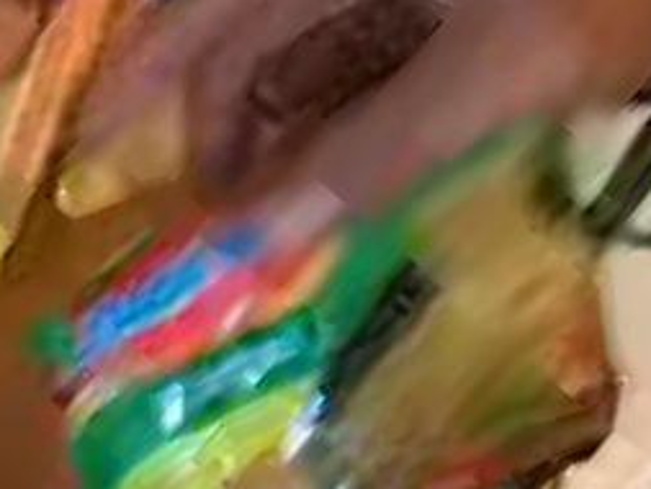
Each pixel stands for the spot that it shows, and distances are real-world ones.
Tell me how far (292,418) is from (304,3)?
0.09 metres

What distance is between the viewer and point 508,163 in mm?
418

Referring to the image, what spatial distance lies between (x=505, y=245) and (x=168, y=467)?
8.8 cm

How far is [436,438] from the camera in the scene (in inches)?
16.41

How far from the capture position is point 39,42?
2.025ft

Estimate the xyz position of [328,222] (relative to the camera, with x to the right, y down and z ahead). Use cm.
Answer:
(0.1, -0.5, 40.5)

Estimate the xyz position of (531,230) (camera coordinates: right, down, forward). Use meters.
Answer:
(0.045, -0.003, 0.421)

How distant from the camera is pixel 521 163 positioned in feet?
1.38

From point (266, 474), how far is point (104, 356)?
0.141 feet

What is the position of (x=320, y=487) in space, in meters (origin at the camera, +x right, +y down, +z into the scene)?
(-0.001, 0.052, 0.406)

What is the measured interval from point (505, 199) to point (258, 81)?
0.197 ft

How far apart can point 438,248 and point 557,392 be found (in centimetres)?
4.5

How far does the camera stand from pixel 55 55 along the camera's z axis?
618mm

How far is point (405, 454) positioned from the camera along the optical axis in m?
0.41

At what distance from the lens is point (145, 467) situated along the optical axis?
0.40 meters

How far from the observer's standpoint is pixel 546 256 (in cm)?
42.2

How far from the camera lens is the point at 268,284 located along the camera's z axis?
15.81 inches

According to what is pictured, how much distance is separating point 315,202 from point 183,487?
0.07m
